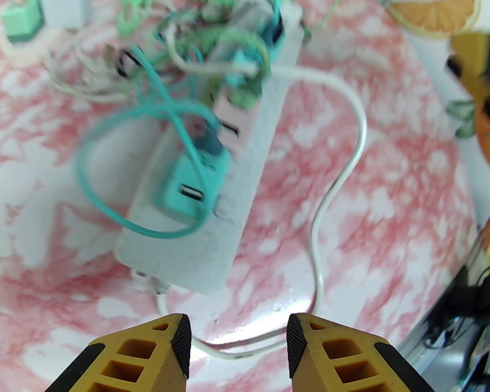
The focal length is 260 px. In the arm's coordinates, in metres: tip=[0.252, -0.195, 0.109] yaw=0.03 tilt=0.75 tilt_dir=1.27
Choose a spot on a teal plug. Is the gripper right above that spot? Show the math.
Teal plug: at (187, 184)
Spot straight below the gripper: (191, 291)
Error right in the picture ≈ -0.010 m
Error up in the picture ≈ 0.058 m
Picture right, in the arm's axes = (cos(yaw), sin(yaw)) = (cos(0.03), sin(0.03)) = (1.000, 0.030)
Picture up, in the arm's axes = (-sin(yaw), cos(yaw)) = (-0.030, 1.000)
Move = error right × picture right + error up × picture up = -0.010 × (1.000, 0.030) + 0.058 × (-0.030, 1.000) = (-0.012, 0.058) m
Goal = tip + move = (0.252, -0.195) + (-0.012, 0.058) = (0.240, -0.137) m
Distance to move = √((-0.012)² + 0.058²) = 0.059 m
Lined up (within 0.02 m)? 0.059 ≥ 0.02, so no
